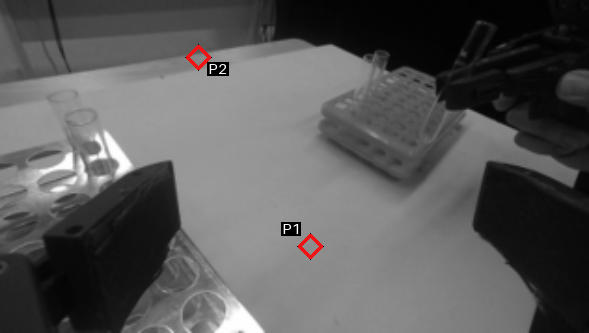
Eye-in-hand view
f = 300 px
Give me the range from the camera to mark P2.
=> 22.0 inches
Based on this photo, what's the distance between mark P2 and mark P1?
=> 17.7 inches
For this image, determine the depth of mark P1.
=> 10.0 inches
